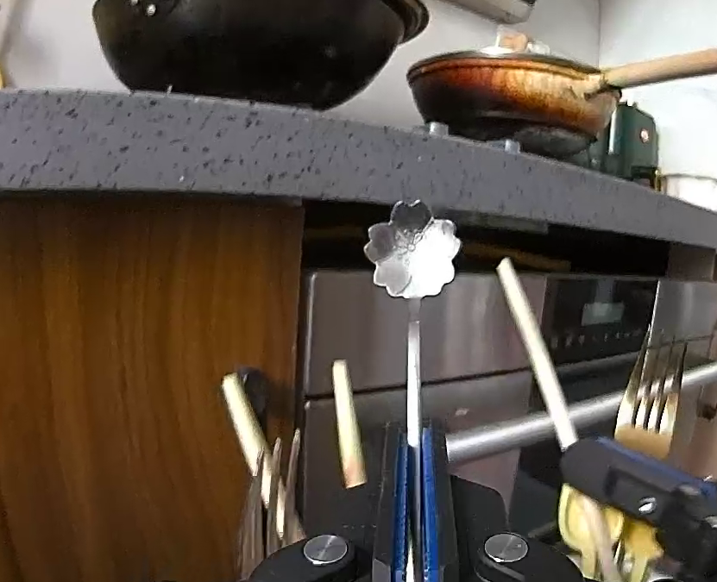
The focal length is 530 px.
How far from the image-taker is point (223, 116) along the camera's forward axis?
0.228 m

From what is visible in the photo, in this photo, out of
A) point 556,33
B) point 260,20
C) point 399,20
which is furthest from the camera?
point 556,33

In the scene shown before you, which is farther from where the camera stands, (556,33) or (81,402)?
(556,33)

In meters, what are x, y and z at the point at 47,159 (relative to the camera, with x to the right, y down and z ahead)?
(-0.132, -0.056, 0.192)

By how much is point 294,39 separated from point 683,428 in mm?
664

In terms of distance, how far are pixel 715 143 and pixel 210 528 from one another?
3.913ft

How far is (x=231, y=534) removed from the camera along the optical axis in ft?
0.972

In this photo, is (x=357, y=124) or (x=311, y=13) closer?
(x=357, y=124)

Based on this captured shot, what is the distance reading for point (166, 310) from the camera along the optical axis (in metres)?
0.258

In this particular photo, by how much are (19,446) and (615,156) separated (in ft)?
3.662

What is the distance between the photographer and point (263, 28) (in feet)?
1.394

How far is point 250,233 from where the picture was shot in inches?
10.80

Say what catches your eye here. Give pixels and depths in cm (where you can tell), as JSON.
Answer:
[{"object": "silver spoon", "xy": [412, 259], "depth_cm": 15.0}, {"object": "grey speckled counter", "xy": [72, 142], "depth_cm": 19.6}, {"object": "chopstick", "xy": [534, 348]}, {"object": "black wok", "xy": [254, 30], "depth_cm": 42.3}, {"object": "brown pan", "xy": [512, 86], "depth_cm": 61.1}]

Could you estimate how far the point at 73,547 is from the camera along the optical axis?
0.803ft

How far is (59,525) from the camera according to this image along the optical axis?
0.786 feet

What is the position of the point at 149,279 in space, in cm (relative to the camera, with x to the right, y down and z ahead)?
(-10.4, -0.6, 25.1)

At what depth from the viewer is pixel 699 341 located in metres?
0.578

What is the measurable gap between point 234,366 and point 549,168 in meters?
0.238
